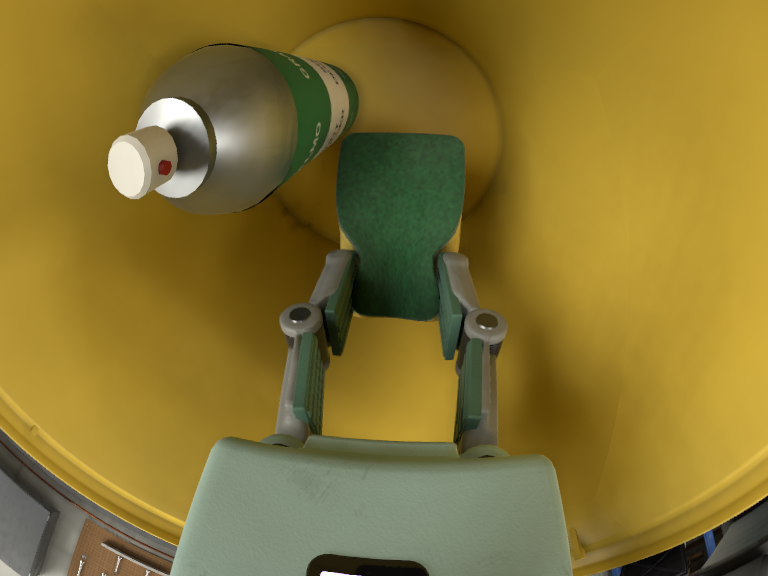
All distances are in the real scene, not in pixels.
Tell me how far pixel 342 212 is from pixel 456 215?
0.173ft

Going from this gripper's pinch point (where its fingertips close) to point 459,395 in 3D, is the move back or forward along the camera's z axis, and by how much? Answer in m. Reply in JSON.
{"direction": "back", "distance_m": 0.041}

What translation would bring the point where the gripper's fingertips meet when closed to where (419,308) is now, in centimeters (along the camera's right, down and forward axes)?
(1.0, 0.8, -0.2)

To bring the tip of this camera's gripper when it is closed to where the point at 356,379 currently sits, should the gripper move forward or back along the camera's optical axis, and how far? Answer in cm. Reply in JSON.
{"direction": "forward", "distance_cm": 5.3}

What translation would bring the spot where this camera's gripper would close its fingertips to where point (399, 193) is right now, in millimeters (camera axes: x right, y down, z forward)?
(2, -46, 7)

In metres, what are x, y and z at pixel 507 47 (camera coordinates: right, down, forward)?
(0.069, -0.135, 0.129)

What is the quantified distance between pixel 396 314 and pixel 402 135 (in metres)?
0.092

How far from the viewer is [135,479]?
0.310ft

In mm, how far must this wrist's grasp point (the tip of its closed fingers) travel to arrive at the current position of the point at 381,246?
21

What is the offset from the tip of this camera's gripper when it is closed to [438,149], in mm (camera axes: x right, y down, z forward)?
(22, -71, 9)

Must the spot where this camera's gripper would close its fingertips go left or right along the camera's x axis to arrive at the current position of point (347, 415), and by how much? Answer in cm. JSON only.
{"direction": "left", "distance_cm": 2.7}

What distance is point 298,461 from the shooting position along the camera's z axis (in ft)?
0.166

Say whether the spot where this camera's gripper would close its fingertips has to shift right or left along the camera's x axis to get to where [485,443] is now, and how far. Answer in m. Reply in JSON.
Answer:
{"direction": "right", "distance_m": 0.022}

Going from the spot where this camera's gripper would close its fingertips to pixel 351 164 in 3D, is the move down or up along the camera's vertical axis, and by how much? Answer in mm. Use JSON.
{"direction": "up", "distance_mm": 63}

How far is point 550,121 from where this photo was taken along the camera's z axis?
0.140 m

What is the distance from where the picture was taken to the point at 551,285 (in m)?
0.152

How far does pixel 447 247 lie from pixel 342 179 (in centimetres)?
6.1

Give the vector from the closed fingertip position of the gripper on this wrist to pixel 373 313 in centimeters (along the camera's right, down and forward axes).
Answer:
(-1.0, 1.0, 0.0)

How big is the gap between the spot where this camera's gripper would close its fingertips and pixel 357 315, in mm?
26

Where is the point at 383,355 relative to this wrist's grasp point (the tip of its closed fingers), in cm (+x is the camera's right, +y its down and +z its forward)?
(-0.6, 4.3, 6.6)
